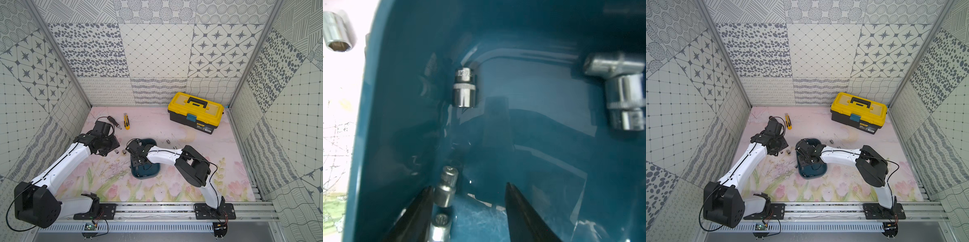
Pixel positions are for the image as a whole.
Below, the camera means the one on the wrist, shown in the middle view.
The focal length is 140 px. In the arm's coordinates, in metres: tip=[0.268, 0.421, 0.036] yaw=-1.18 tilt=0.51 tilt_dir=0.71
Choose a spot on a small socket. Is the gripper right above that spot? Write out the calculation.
Small socket: at (447, 190)
Going straight down, the gripper lands at: (472, 182)
Gap right in the image ≈ -0.018 m
Gap up in the image ≈ -0.001 m
Image right, in the arm's axes = (cos(yaw), sin(yaw)) = (cos(-1.18), sin(-1.18)) = (0.381, -0.925)
Image up, in the arm's axes = (-sin(yaw), cos(yaw)) = (0.925, 0.381)
Move = gap right · image right + gap up · image up = -0.018 · (0.381, -0.925) + (-0.001) · (0.925, 0.381) = (-0.008, 0.016) m
Goal = tip + move = (0.268, 0.421) + (-0.008, 0.016) = (0.260, 0.437) m
Distance to move = √((-0.008)² + 0.016²) = 0.018 m
Lined up (within 0.02 m)? 0.018 < 0.02, so yes
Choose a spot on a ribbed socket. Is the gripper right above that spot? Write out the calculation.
Ribbed socket: at (464, 88)
Going straight down, the gripper lands at: (472, 182)
Gap right in the image ≈ -0.004 m
Gap up in the image ≈ 0.067 m
Image right, in the arm's axes = (cos(yaw), sin(yaw)) = (cos(-1.18), sin(-1.18)) = (0.381, -0.925)
Image up, in the arm's axes = (-sin(yaw), cos(yaw)) = (0.925, 0.381)
Move = gap right · image right + gap up · image up = -0.004 · (0.381, -0.925) + 0.067 · (0.925, 0.381) = (0.060, 0.029) m
Goal = tip + move = (0.268, 0.421) + (0.060, 0.029) = (0.328, 0.450) m
Distance to move = √(0.060² + 0.029²) = 0.067 m
Lined up (within 0.02 m)? 0.067 ≥ 0.02, so no
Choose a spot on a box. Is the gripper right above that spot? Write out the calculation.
Box: at (399, 100)
Going straight down, the gripper lands at: (472, 182)
Gap right in the image ≈ -0.030 m
Gap up in the image ≈ 0.057 m
Image right, in the arm's axes = (cos(yaw), sin(yaw)) = (cos(-1.18), sin(-1.18)) = (0.381, -0.925)
Image up, in the arm's axes = (-sin(yaw), cos(yaw)) = (0.925, 0.381)
Move = gap right · image right + gap up · image up = -0.030 · (0.381, -0.925) + 0.057 · (0.925, 0.381) = (0.041, 0.049) m
Goal = tip + move = (0.268, 0.421) + (0.041, 0.049) = (0.309, 0.470) m
Distance to move = √(0.041² + 0.049²) = 0.064 m
Lined up (within 0.02 m)? 0.064 ≥ 0.02, so no
